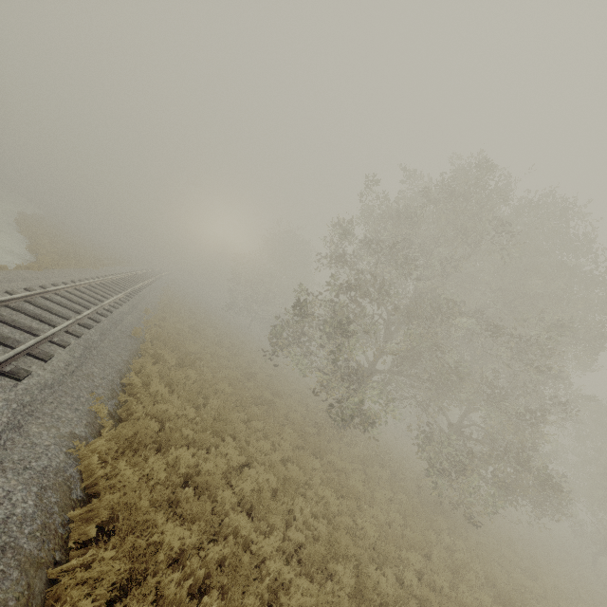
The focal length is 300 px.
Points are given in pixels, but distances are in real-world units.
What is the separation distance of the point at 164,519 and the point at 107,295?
15.1 m

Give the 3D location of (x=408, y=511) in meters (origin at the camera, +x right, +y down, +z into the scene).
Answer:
(3.85, 7.64, 11.14)

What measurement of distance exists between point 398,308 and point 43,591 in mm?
13394

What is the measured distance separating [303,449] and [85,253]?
29.9 metres

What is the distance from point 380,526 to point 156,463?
7.41 metres

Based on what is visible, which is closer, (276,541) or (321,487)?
(276,541)

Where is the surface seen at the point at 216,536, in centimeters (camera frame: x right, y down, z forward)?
(-167, 447, 582)

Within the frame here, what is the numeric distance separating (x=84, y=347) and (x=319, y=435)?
10.9 m

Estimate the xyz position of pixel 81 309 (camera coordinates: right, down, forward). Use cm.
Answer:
(-866, 24, 1182)

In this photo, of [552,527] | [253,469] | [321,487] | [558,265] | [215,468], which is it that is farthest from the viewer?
[552,527]

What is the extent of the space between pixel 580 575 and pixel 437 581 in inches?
679

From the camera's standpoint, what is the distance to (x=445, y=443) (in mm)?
14031

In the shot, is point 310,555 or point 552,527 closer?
point 310,555

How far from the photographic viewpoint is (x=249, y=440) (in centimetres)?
1002

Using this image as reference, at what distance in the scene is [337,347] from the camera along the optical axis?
516 inches

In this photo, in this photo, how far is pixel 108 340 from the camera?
10.8 metres

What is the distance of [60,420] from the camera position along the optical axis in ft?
18.5

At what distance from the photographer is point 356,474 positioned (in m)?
12.4

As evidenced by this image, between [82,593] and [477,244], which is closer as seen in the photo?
[82,593]

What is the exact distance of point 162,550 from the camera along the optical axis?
4.47 meters

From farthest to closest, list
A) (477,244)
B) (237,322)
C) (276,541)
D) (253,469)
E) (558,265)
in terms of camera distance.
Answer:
(237,322) → (558,265) → (477,244) → (253,469) → (276,541)
